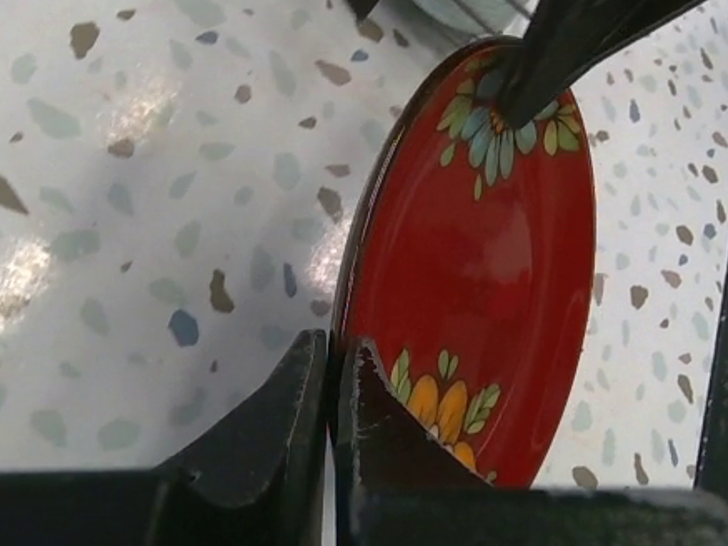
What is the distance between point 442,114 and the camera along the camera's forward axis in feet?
0.526

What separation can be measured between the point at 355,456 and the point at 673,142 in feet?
1.589

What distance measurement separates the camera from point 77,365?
0.832ft

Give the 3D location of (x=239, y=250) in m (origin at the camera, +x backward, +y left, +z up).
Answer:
(-0.296, 0.057, 0.010)

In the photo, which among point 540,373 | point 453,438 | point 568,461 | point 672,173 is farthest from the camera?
point 672,173

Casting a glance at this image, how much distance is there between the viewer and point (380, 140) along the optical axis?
349 millimetres

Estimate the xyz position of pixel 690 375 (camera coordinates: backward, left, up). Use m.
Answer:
(-0.436, -0.221, -0.069)

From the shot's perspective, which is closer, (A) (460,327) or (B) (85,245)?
(A) (460,327)

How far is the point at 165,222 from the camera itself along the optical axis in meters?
0.282

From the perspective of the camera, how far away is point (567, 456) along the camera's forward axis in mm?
366

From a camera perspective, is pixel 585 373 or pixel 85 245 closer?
pixel 85 245

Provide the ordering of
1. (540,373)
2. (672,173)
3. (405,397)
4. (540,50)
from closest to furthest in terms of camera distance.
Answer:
(540,50)
(405,397)
(540,373)
(672,173)

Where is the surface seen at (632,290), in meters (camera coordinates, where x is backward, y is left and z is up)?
(-0.424, -0.176, -0.011)

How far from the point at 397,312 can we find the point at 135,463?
14.6cm

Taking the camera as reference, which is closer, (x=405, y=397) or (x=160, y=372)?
(x=405, y=397)

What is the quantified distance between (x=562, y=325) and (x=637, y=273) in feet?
0.726

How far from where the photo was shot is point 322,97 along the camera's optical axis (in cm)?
33.6

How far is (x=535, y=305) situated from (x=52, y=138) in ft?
0.670

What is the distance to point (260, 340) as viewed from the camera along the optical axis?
29.2 centimetres

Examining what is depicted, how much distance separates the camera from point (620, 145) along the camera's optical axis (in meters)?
0.453

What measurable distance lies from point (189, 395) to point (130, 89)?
13.7 cm

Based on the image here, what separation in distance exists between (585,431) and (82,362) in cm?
27.4

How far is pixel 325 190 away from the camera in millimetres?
325
